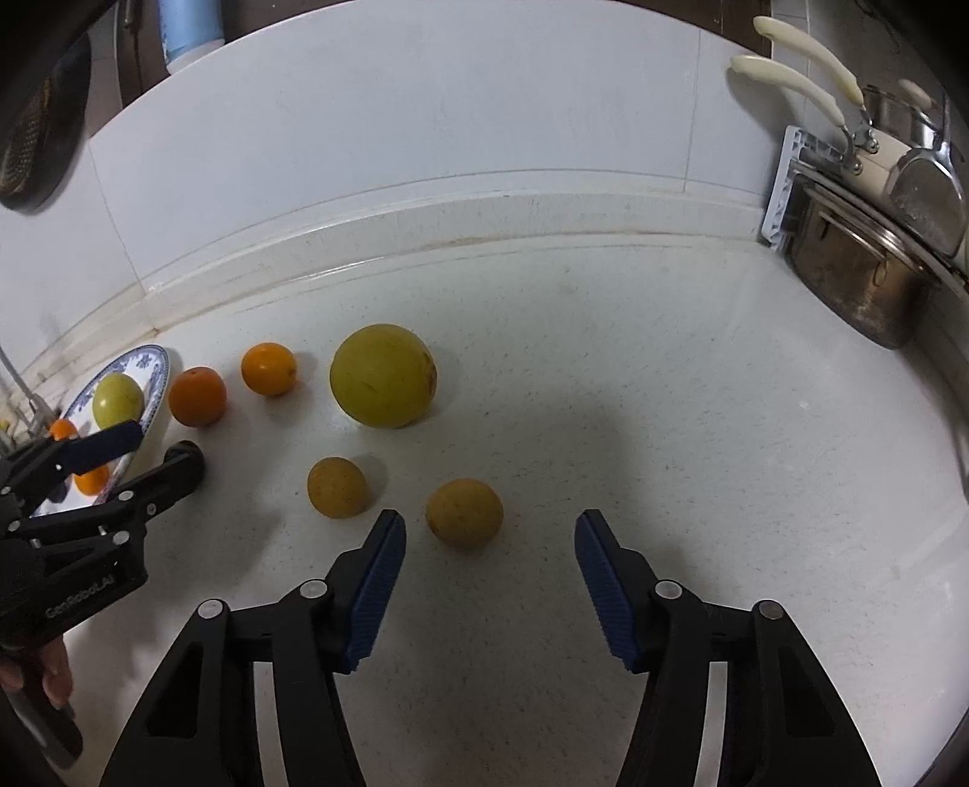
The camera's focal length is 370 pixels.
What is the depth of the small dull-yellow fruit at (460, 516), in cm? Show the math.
Physical span: about 2.6 cm
Edges: (438, 539), (491, 487)
Span in pixels = sqrt((491 - 438)^2 + (539 - 487)^2) = 74 px
Distance = focal length * physical span / span in pixels = 370 * 2.6 / 74 = 13.0 cm
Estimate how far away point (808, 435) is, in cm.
15.8
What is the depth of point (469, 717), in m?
0.094
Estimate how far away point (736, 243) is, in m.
0.322
